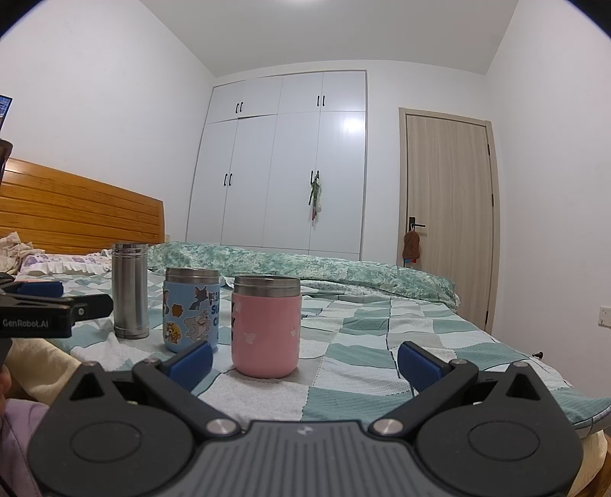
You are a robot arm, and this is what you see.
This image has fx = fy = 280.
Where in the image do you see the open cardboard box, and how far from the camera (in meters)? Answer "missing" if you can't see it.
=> missing
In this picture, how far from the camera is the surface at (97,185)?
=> 1.5 meters
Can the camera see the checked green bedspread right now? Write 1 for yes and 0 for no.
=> 1
